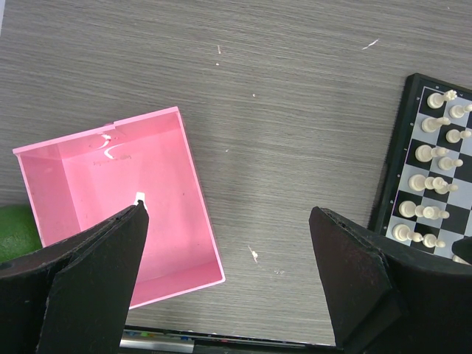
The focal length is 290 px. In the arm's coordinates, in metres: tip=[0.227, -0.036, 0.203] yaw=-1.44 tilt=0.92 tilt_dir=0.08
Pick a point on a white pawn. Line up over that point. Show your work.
White pawn: pixel (436, 99)
Spot straight below the gripper: (219, 201)
Error right in the picture: about 0.253 m
Error up in the picture: about 0.119 m
Picture right, in the arm's axes = (cos(yaw), sin(yaw)) = (cos(-1.44), sin(-1.44)) = (0.130, -0.991)
Picture up, in the arm's axes = (-sin(yaw), cos(yaw)) = (0.991, 0.130)
Move = error right * picture right + error up * picture up = 0.253 * (0.130, -0.991) + 0.119 * (0.991, 0.130) = (0.151, -0.235) m
Target = tip + move = (0.227, -0.036) + (0.151, -0.235) = (0.378, -0.271) m
Distance to move = sqrt(0.151^2 + (-0.235)^2) = 0.279 m
Lined up already (within 0.02 m)? 0.279 >= 0.02, so no
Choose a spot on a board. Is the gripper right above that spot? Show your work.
Board: pixel (402, 165)
Spot straight below the gripper: (219, 201)
Error right in the picture: about 0.213 m
Error up in the picture: about 0.043 m
Picture right, in the arm's axes = (cos(yaw), sin(yaw)) = (cos(-1.44), sin(-1.44)) = (0.130, -0.991)
Picture up, in the arm's axes = (-sin(yaw), cos(yaw)) = (0.991, 0.130)
Move = error right * picture right + error up * picture up = 0.213 * (0.130, -0.991) + 0.043 * (0.991, 0.130) = (0.070, -0.205) m
Target = tip + move = (0.227, -0.036) + (0.070, -0.205) = (0.297, -0.241) m
Distance to move = sqrt(0.070^2 + (-0.205)^2) = 0.217 m
Lined up (within 0.02 m)? 0.217 >= 0.02, so no
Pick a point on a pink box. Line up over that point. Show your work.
Pink box: pixel (82, 177)
Spot straight below the gripper: (219, 201)
Error right in the picture: about -0.154 m
Error up in the picture: about 0.026 m
Picture right, in the arm's axes = (cos(yaw), sin(yaw)) = (cos(-1.44), sin(-1.44)) = (0.130, -0.991)
Picture up, in the arm's axes = (-sin(yaw), cos(yaw)) = (0.991, 0.130)
Move = error right * picture right + error up * picture up = -0.154 * (0.130, -0.991) + 0.026 * (0.991, 0.130) = (0.006, 0.156) m
Target = tip + move = (0.227, -0.036) + (0.006, 0.156) = (0.233, 0.120) m
Distance to move = sqrt(0.006^2 + 0.156^2) = 0.156 m
Lined up already (within 0.02 m)? 0.156 >= 0.02, so no
